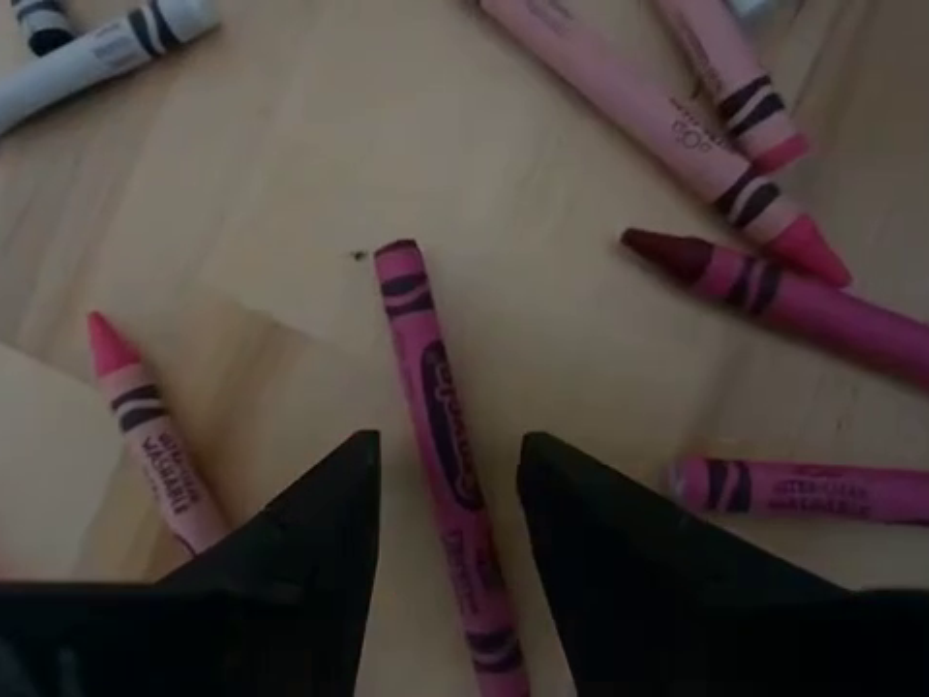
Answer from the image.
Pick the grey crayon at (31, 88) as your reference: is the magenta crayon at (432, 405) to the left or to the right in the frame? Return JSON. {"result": "right"}
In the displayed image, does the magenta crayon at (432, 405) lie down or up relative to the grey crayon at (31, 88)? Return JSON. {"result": "down"}
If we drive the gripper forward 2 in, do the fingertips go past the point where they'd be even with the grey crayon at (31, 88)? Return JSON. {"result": true}
